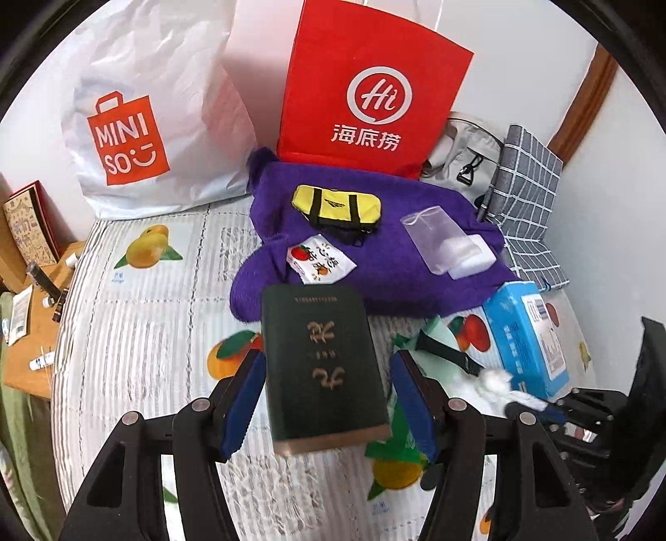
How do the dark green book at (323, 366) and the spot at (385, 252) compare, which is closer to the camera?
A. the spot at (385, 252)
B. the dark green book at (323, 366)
B. the dark green book at (323, 366)
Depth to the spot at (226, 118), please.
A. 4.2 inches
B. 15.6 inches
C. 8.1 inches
C. 8.1 inches
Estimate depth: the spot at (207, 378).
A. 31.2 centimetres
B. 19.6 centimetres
B. 19.6 centimetres
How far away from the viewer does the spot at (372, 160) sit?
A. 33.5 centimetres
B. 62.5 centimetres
A. 33.5 centimetres
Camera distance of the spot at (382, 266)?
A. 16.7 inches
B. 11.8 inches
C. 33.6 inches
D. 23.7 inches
B. 11.8 inches
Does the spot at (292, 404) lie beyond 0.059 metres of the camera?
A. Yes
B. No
A. Yes
